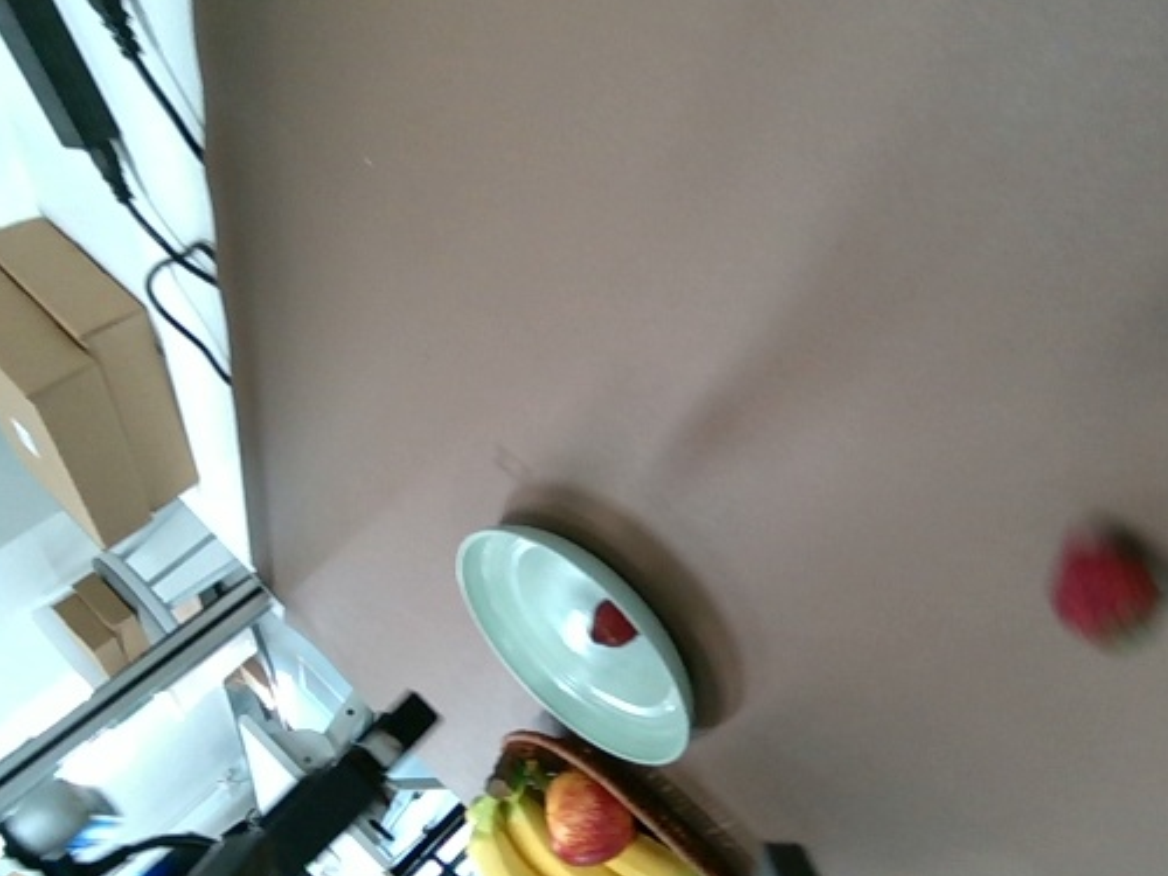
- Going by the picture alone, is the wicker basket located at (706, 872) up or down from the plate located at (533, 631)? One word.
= down
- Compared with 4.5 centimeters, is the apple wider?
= yes
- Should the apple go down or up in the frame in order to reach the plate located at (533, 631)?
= up
